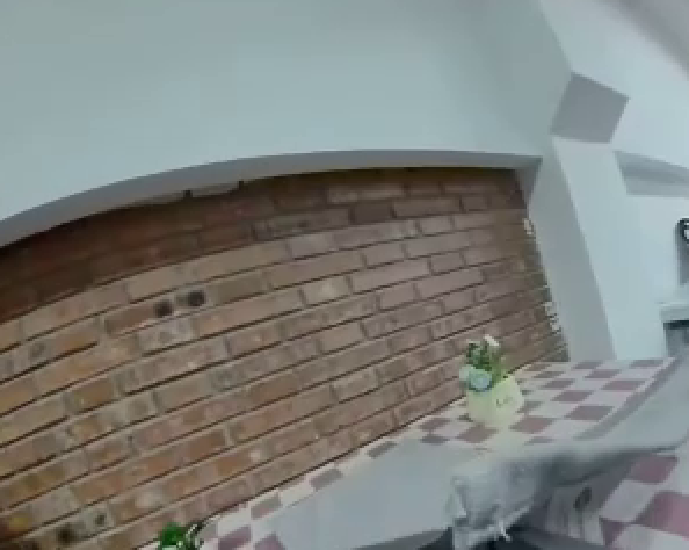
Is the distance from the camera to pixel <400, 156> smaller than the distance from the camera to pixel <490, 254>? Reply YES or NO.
YES
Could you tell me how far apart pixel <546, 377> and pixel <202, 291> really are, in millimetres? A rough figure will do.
867 mm
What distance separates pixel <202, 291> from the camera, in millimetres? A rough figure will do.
805 mm
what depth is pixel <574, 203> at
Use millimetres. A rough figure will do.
981 mm
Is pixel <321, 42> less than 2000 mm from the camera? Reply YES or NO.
YES
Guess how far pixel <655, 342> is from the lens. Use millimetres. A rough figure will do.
959 mm
